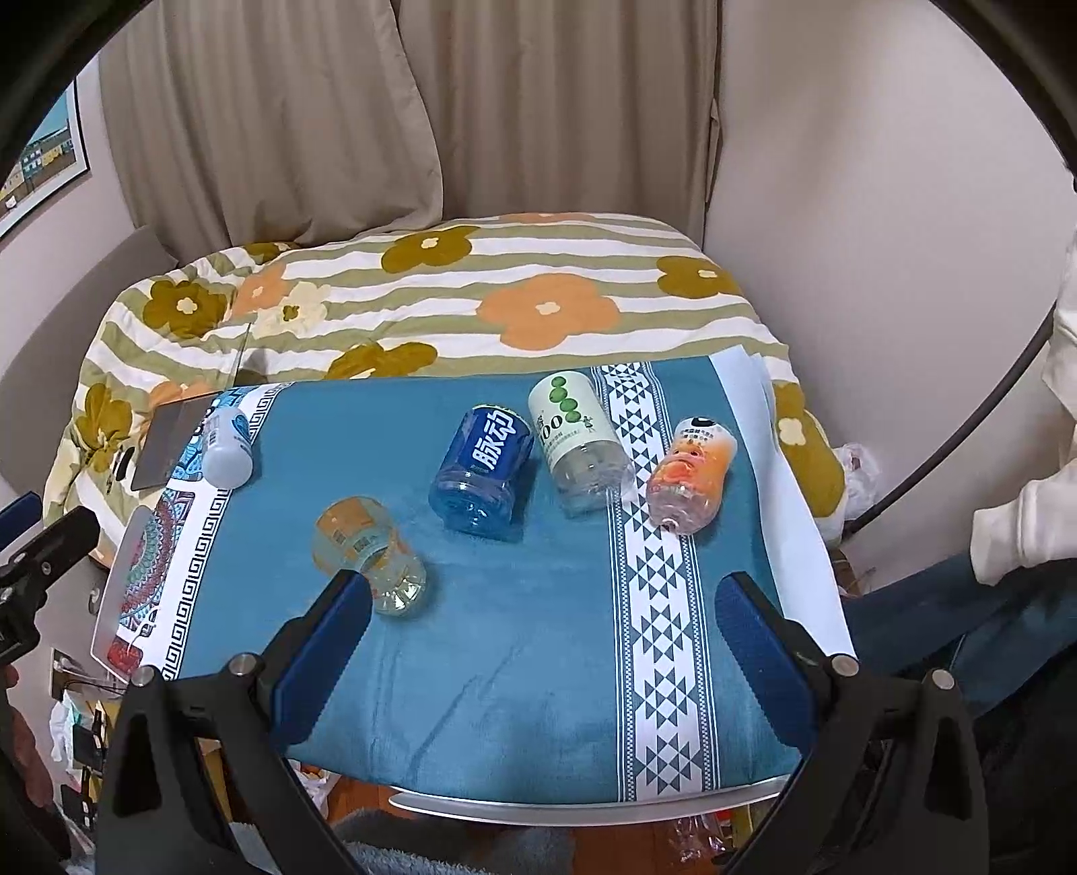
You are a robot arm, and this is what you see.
If a tool sweeps the small orange cup seen at (x=694, y=475) leftward in the camera image, does the small orange cup seen at (x=694, y=475) get closer to the blue cup seen at (x=485, y=465)? yes
Sliding the small orange cup seen at (x=694, y=475) straight sideways in the image until it meets the white cup seen at (x=226, y=445), which direction would it travel: left or right? left
